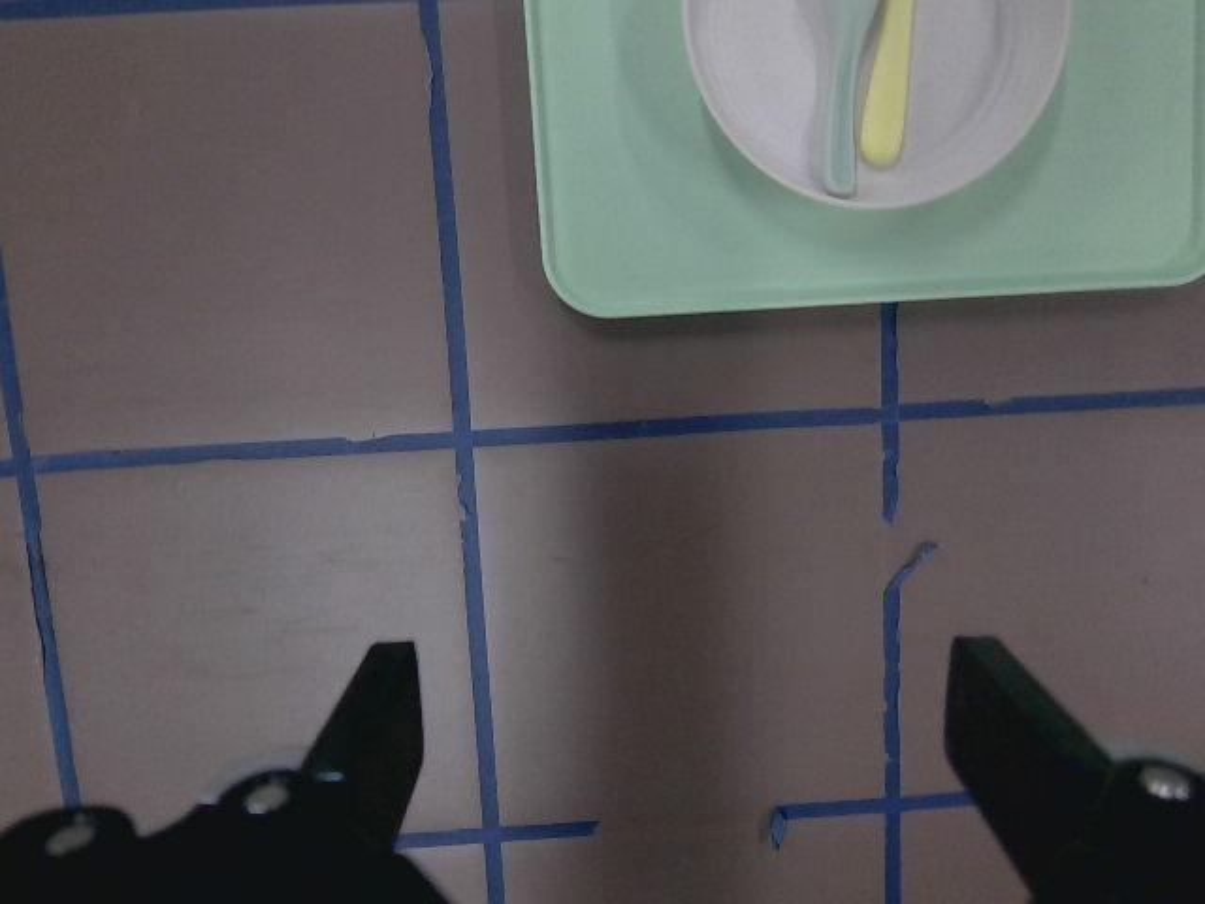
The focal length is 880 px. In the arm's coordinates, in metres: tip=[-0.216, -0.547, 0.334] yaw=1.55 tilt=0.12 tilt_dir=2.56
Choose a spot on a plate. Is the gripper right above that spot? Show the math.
Plate: pixel (989, 57)
Spot straight below the gripper: (614, 454)
Offset right in the image ≈ 0.207 m
Offset up in the image ≈ 0.214 m
Image right, in the arm's axes = (cos(yaw), sin(yaw)) = (cos(1.55), sin(1.55)) = (0.021, 1.000)
Image up, in the arm's axes = (-sin(yaw), cos(yaw)) = (-1.000, 0.021)
Move = offset right × image right + offset up × image up = 0.207 × (0.021, 1.000) + 0.214 × (-1.000, 0.021) = (-0.210, 0.211) m
Goal = tip + move = (-0.216, -0.547) + (-0.210, 0.211) = (-0.426, -0.336) m
Distance to move = √((-0.210)² + 0.211²) = 0.298 m
Lined up (within 0.02 m)? 0.298 ≥ 0.02, so no
